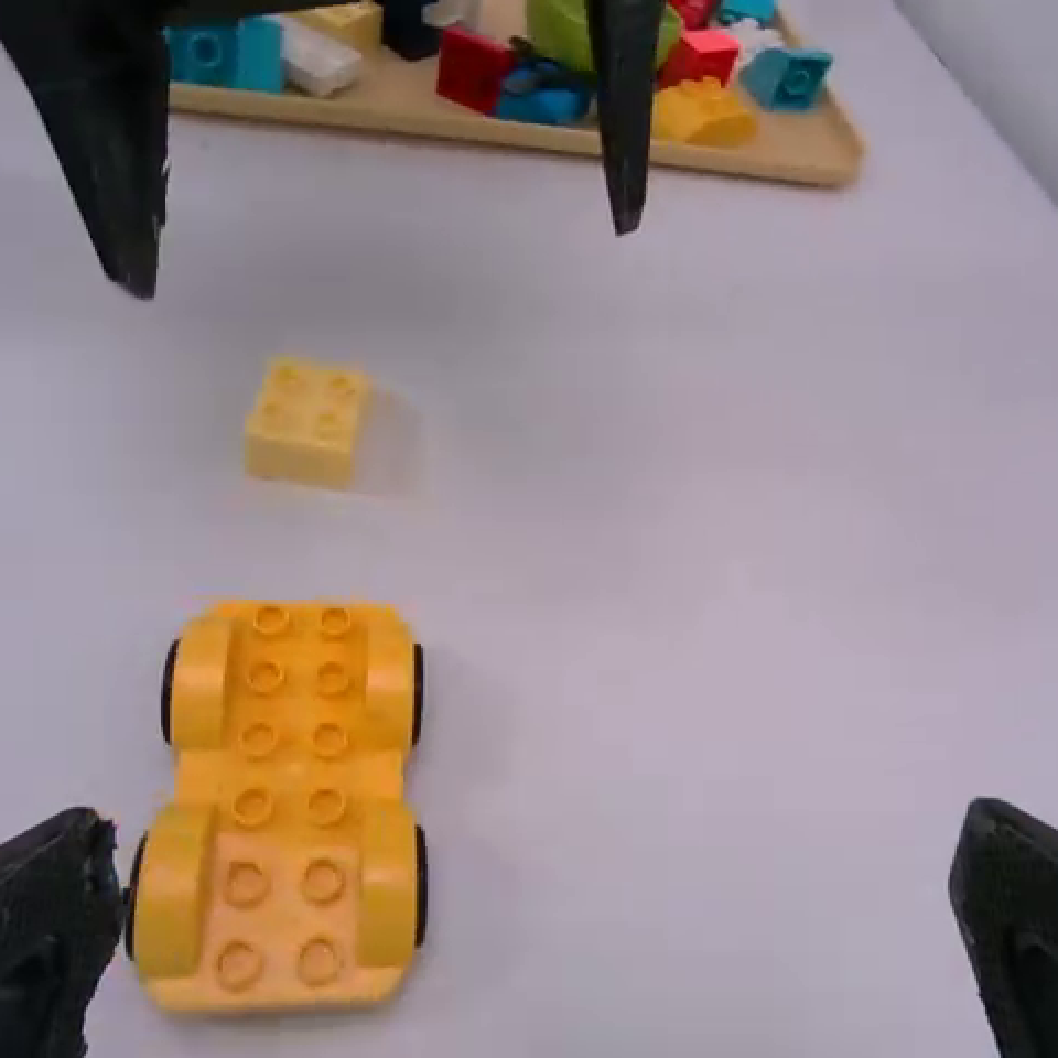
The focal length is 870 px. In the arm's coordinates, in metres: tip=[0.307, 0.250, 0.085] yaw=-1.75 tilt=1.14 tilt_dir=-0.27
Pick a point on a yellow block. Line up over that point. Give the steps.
Yellow block: at (307, 422)
Where the gripper would land: (425, 1040)
Gap right in the image: about -0.051 m
Gap up in the image: about 0.162 m
Image right, in the arm's axes = (cos(yaw), sin(yaw)) = (cos(-1.75), sin(-1.75)) = (-0.178, -0.984)
Image up, in the arm's axes = (-sin(yaw), cos(yaw)) = (0.984, -0.178)
Move = gap right * image right + gap up * image up = -0.051 * (-0.178, -0.984) + 0.162 * (0.984, -0.178) = (0.168, 0.021) m
New position = tip + move = (0.307, 0.250) + (0.168, 0.021) = (0.475, 0.271) m
Length of the move = sqrt(0.168^2 + 0.021^2) = 0.169 m
Already lined up (within 0.02 m)? 0.169 >= 0.02, so no
